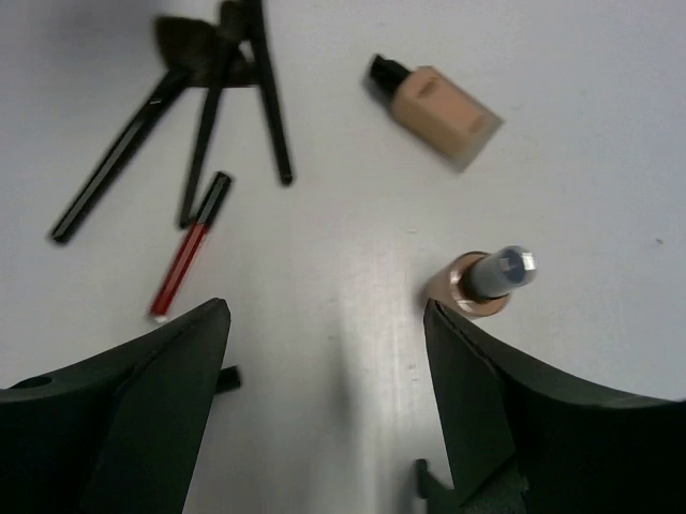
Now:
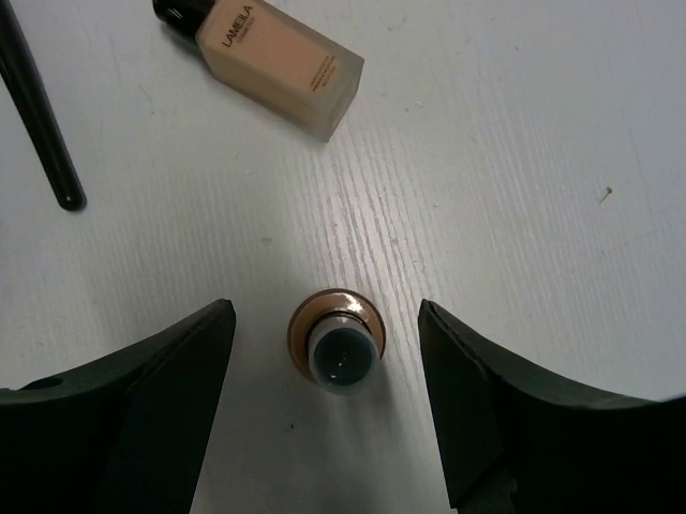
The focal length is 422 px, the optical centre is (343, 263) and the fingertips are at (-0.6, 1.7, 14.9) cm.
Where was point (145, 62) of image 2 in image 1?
[348, 100]
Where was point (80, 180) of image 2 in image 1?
[296, 166]
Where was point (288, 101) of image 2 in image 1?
[448, 138]
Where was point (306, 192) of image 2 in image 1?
[443, 203]
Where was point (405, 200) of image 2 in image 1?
[511, 222]
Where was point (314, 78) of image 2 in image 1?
[471, 127]
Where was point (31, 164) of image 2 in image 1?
[262, 150]
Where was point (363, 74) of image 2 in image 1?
[500, 131]
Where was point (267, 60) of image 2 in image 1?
[442, 110]
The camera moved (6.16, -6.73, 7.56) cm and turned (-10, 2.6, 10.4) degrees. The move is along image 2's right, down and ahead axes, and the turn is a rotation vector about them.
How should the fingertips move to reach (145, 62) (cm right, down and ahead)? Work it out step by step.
Match in image 1: (348, 100)
Lens distortion: small
Without the rotation = (348, 100) rotated by (10, -2.6, -10.4) degrees = (289, 12)
Shift in x = 289 - 145 = 144 px
Pixels from centre = 289 - 343 = -54 px
Depth = (focal length · move right - pixels from centre · move ahead) / shift = (422 · 6.16 - (-54) · 7.56) / 144 = (2599.52 - (-408.24)) / 144 = 3007.76 / 144 = 20.9 cm
Right of the camera ≈ -10.0 cm
Down from the camera ≈ -10.1 cm
Offset = (right, down, depth) - fingertips = (-10.0, -10.1, 20.9) - (-0.6, 1.7, 14.9) = (-9.4, -11.8, 6.0) cm
Would the fingertips close on that exact spot? no
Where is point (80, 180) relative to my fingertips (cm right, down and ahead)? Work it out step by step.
Match in image 1: (296, 166)
Lens distortion: small
Without the rotation = (296, 166) rotated by (10, -2.6, -10.4) degrees = (249, 97)
Shift in x = 249 - 80 = 169 px
Pixels from centre = 249 - 343 = -94 px
Depth = (focal length · move right - pixels from centre · move ahead) / shift = (422 · 6.16 - (-94) · 7.56) / 169 = (2599.52 - (-710.64)) / 169 = 3310.16 / 169 = 19.6 cm
Right of the camera ≈ -12.4 cm
Down from the camera ≈ -3.9 cm
Offset = (right, down, depth) - fingertips = (-12.4, -3.9, 19.6) - (-0.6, 1.7, 14.9) = (-11.8, -5.6, 4.7) cm
Would the fingertips close on that exact spot? no
